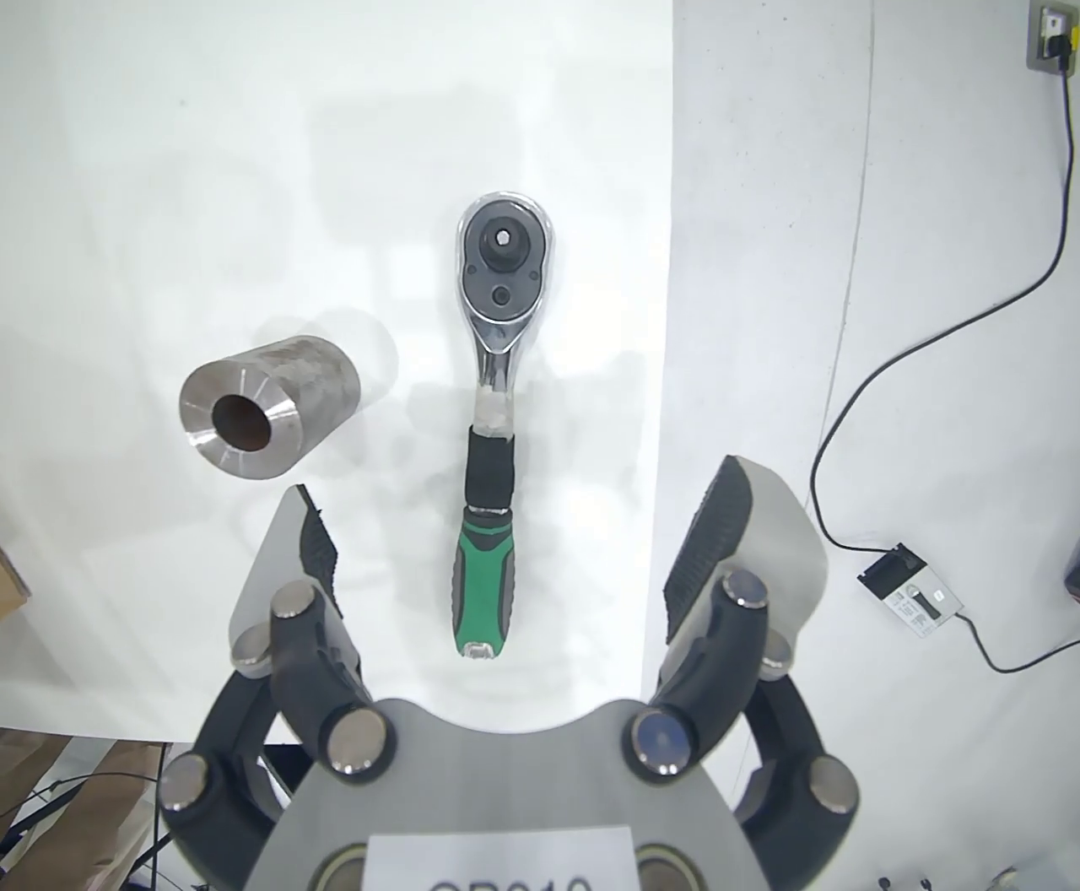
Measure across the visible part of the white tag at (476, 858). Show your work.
Actual span ≈ 3.3 cm
Opposite edges: (365, 858), (634, 858)
Span in the image = 634 - 365 = 269 px
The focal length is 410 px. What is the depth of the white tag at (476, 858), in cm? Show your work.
Depth = focal length × actual span / span in the image = 410 × 3.3 / 269 = 5.0 cm
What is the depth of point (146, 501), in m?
0.19
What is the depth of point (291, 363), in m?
0.13
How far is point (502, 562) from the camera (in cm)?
17.9
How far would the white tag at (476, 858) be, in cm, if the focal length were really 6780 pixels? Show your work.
Depth = focal length × actual span / span in the image = 6780 × 3.3 / 269 = 83.2 cm
